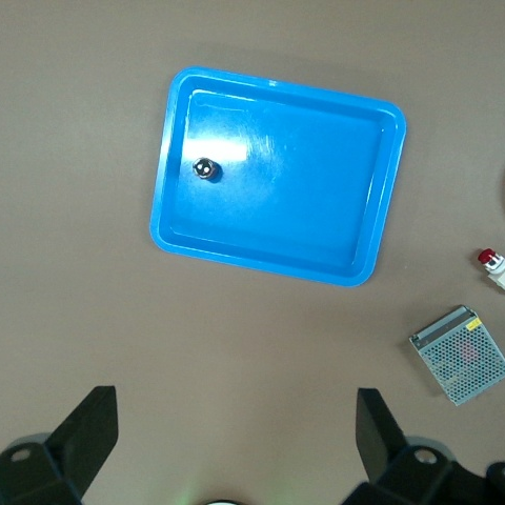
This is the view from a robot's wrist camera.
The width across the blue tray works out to 333 mm.
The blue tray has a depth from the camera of 611 mm.
